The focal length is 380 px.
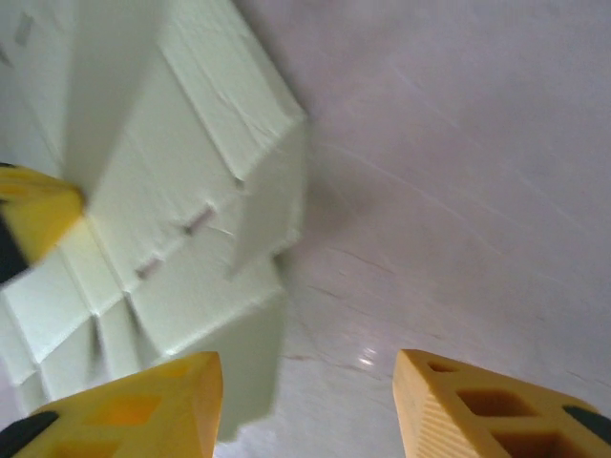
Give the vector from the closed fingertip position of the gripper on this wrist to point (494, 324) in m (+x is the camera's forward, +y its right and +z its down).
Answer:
(0.013, 0.053, -0.008)

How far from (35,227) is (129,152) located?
57 millimetres

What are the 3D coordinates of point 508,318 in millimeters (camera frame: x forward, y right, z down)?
(104, 58, 24)

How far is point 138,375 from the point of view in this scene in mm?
77

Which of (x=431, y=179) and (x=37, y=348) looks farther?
(x=37, y=348)

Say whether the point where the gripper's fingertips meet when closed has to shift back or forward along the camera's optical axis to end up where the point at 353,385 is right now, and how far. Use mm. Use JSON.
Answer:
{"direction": "forward", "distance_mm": 42}

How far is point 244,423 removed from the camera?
16.8 centimetres

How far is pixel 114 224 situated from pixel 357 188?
136mm

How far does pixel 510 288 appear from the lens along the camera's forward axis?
0.102 m

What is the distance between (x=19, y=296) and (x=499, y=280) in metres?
0.313

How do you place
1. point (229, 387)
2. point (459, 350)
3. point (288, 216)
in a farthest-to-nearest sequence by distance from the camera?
point (229, 387)
point (288, 216)
point (459, 350)

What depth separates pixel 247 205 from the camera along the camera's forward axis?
14.4 centimetres

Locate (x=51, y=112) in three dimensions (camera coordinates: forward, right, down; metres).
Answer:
(0.205, -0.138, -0.065)

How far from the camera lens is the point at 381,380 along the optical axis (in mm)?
128

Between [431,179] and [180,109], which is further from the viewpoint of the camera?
[180,109]

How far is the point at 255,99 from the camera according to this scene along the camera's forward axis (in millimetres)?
133

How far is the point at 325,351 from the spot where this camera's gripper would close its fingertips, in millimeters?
47

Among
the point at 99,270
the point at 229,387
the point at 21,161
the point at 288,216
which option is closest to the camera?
the point at 288,216

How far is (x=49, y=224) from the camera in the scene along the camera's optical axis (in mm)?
182

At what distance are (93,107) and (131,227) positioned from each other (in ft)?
0.204

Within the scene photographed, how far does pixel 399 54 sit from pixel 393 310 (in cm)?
7.7

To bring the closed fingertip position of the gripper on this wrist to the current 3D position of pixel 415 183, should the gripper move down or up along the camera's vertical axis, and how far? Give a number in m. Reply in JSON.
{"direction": "up", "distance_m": 0.049}

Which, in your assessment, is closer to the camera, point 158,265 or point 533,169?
point 533,169

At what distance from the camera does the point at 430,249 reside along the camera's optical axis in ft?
0.366

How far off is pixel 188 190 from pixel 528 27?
128 millimetres

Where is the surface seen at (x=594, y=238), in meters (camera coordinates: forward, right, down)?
(0.090, 0.071, 0.002)

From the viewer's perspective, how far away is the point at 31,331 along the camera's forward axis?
0.892 ft
